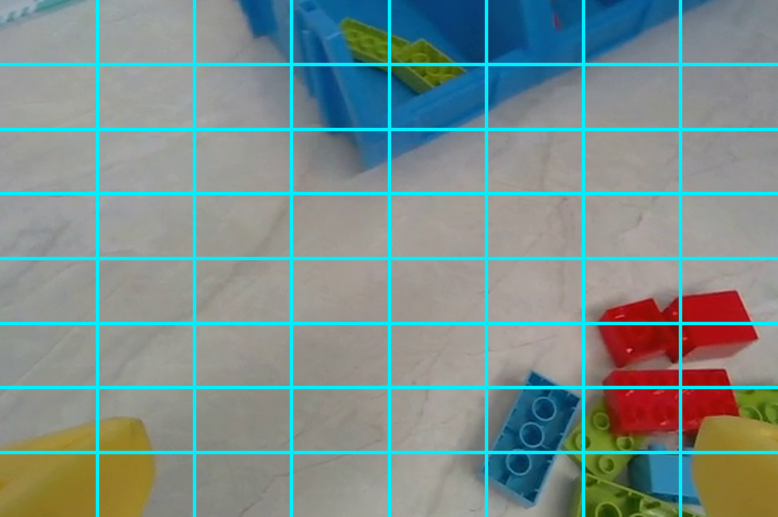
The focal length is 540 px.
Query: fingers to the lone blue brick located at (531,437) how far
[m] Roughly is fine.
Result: about 0.22 m
